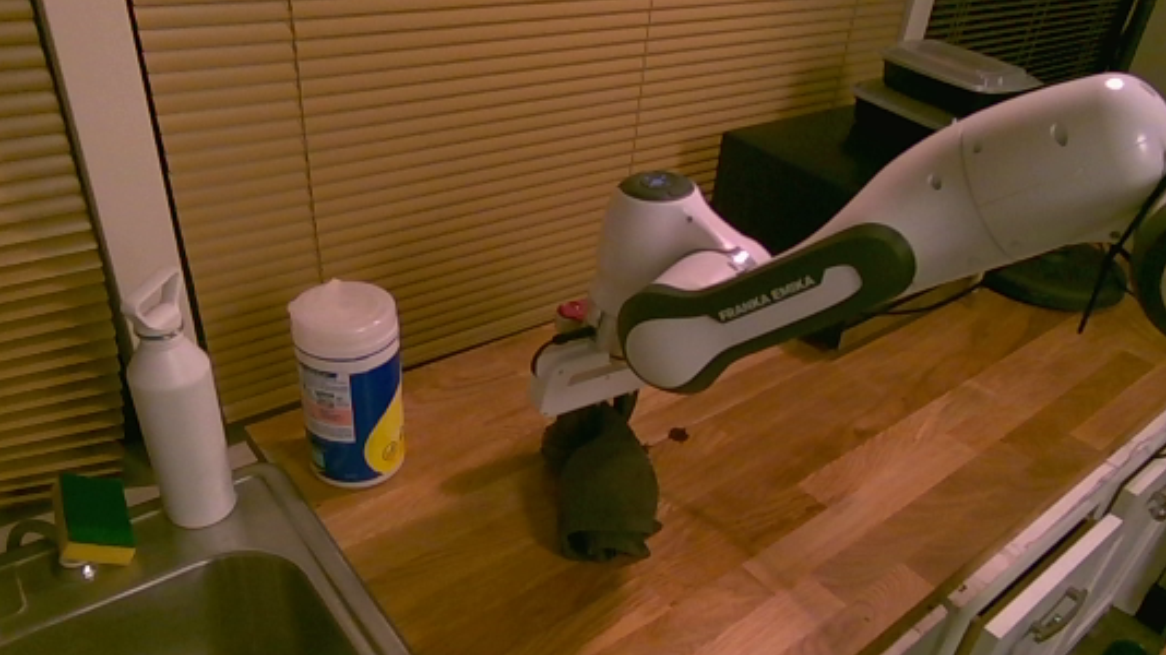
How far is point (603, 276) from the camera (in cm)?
83.7
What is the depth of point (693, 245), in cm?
78.6
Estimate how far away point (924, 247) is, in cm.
61.3
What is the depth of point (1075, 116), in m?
0.553
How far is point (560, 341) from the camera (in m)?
0.854
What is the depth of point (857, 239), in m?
0.617
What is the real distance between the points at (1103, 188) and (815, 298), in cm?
19.3
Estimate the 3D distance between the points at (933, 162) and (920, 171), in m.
0.010
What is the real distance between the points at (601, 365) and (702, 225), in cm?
19.3
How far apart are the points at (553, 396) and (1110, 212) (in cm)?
50.5
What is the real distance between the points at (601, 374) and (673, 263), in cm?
15.8
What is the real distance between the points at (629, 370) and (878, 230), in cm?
36.0
